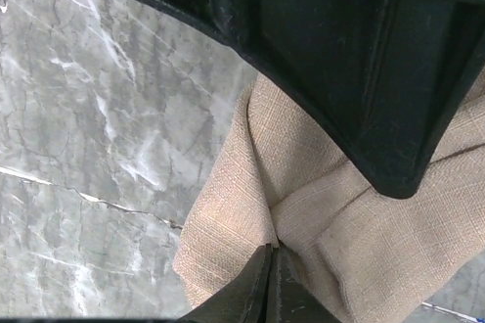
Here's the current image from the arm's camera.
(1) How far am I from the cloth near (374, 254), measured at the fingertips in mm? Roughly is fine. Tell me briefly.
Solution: Roughly 39 mm.
